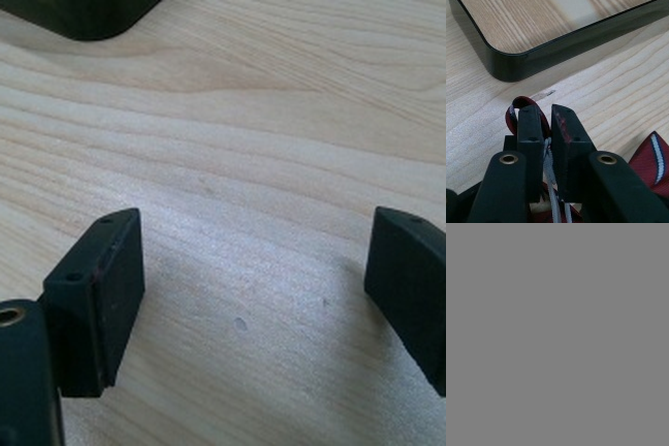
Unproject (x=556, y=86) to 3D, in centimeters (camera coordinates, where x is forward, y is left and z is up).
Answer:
(16.5, 0.1, 1.8)

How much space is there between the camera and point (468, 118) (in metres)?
0.138

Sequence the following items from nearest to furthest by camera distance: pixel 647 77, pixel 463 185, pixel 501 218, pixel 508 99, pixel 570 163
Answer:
1. pixel 501 218
2. pixel 570 163
3. pixel 463 185
4. pixel 508 99
5. pixel 647 77

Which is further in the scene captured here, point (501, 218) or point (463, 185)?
point (463, 185)

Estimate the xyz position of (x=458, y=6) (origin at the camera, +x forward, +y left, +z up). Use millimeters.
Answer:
(143, 67, 71)

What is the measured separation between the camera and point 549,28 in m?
0.175

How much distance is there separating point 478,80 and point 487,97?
0.049 ft

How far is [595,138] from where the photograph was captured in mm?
154

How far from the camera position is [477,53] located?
0.157m

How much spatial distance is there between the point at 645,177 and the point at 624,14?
115mm

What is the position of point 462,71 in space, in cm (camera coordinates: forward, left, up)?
(15.1, 6.7, 2.8)

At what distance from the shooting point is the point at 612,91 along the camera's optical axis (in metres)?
0.175

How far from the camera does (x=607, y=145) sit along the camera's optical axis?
15.4 cm

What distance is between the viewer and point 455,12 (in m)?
0.158

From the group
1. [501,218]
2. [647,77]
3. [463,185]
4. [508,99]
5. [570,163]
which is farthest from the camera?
[647,77]

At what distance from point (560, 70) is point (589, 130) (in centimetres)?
5.0

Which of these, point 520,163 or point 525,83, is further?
point 525,83

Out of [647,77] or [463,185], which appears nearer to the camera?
[463,185]

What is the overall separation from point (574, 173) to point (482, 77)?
105 millimetres

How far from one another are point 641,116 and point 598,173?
11.8 cm

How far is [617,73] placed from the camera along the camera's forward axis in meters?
0.183

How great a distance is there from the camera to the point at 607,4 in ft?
0.670
